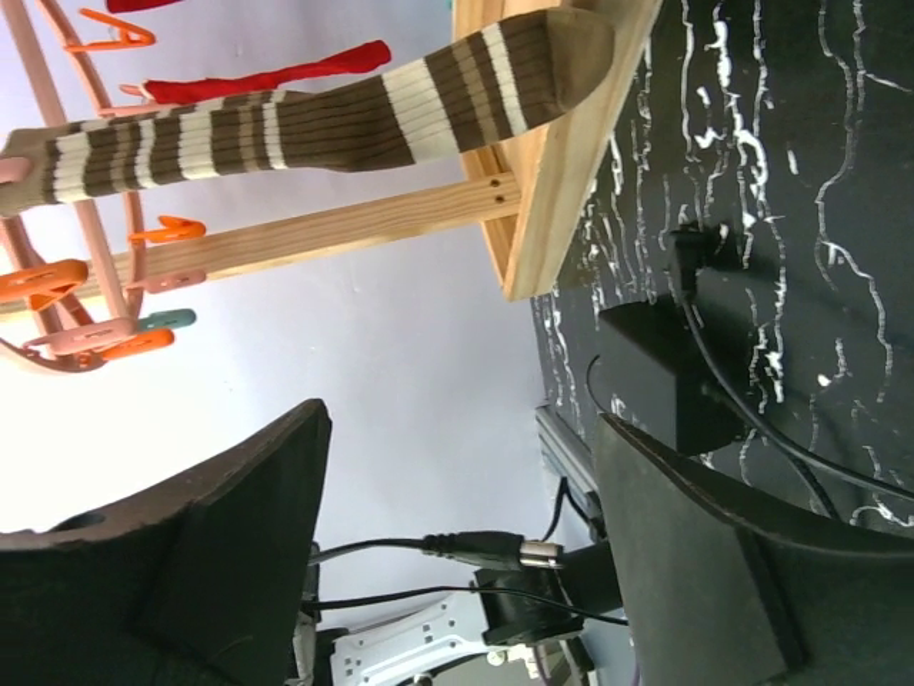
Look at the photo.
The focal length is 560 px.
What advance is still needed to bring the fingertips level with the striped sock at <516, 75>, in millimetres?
195

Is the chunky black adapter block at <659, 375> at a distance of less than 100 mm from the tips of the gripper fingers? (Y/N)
N

